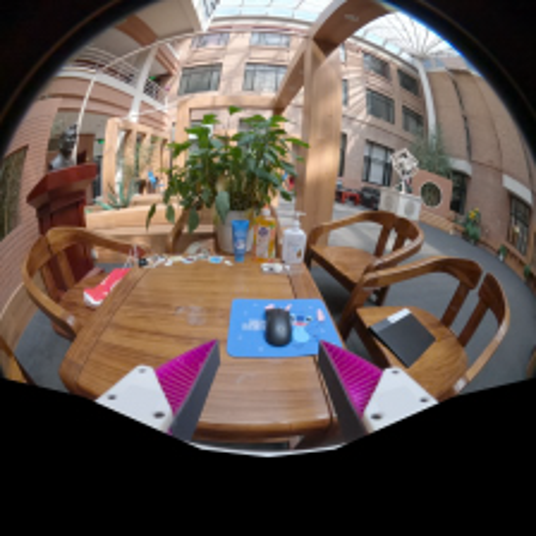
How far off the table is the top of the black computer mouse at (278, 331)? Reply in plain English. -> Its top is 1.6 in up.
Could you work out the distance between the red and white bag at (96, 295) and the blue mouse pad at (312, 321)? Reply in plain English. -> About 34.2 in apart.
